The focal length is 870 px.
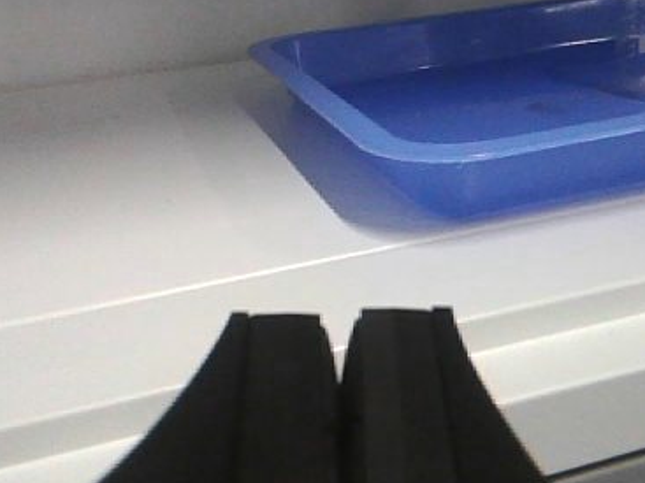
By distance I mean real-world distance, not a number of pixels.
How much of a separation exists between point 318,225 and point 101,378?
0.346 feet

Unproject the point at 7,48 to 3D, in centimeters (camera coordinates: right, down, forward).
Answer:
(-20.8, -12.8, 57.0)

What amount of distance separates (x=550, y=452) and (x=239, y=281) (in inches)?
4.24

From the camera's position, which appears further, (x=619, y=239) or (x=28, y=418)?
(x=619, y=239)

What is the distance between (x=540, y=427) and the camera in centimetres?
22.5

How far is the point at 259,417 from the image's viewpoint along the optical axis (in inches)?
3.68

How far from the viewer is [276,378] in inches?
3.95

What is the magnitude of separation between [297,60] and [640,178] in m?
0.24

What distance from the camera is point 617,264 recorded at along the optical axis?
0.27m

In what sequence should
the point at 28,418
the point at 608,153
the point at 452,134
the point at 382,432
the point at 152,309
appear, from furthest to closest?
the point at 452,134 > the point at 608,153 > the point at 152,309 > the point at 28,418 > the point at 382,432

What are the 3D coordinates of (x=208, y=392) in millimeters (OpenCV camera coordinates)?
(-12, 16, 95)

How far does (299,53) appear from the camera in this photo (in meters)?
0.50

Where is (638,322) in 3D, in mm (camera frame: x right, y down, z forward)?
(89, 22, 246)

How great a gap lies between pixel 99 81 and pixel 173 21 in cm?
6.5

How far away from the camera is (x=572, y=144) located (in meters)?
0.28

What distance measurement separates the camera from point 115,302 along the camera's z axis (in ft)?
0.91

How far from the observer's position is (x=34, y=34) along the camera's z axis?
0.57 metres

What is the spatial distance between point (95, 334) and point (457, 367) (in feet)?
0.59

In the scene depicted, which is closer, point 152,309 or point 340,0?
point 152,309

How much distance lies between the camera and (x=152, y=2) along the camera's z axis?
58.4 centimetres

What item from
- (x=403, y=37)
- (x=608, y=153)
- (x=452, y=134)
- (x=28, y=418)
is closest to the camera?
(x=28, y=418)

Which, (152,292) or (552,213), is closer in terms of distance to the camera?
(152,292)

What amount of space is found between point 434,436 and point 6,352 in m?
0.20
